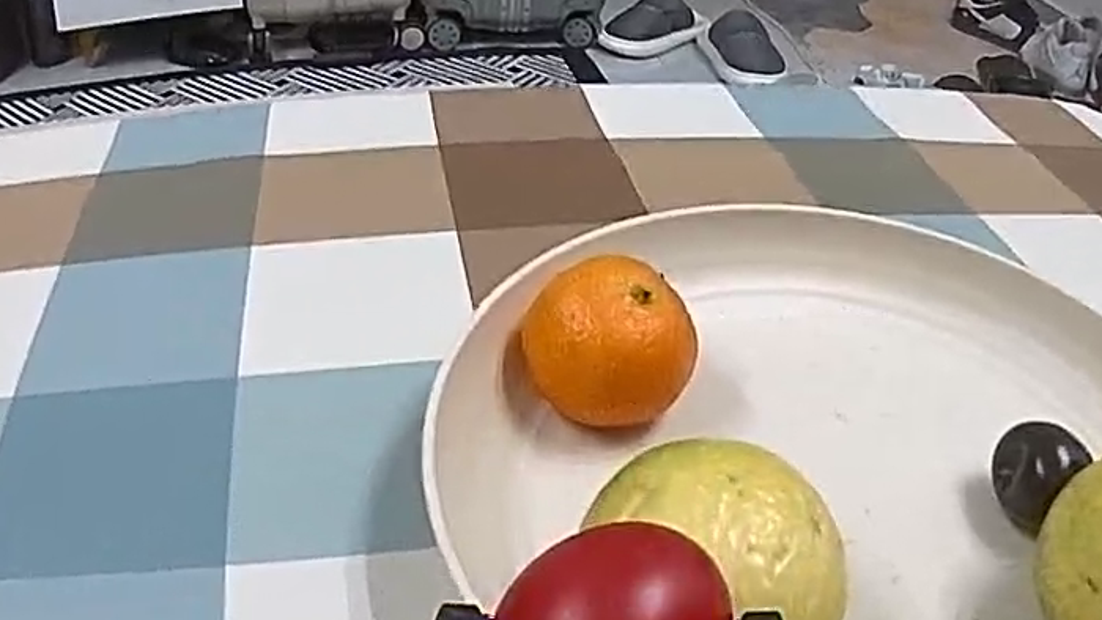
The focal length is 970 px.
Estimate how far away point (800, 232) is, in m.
0.28
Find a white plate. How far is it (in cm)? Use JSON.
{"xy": [868, 346], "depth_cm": 26.5}
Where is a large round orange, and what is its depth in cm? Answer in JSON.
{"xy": [605, 332], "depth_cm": 21.1}
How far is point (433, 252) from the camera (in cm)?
29.3
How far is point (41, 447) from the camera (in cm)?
21.1
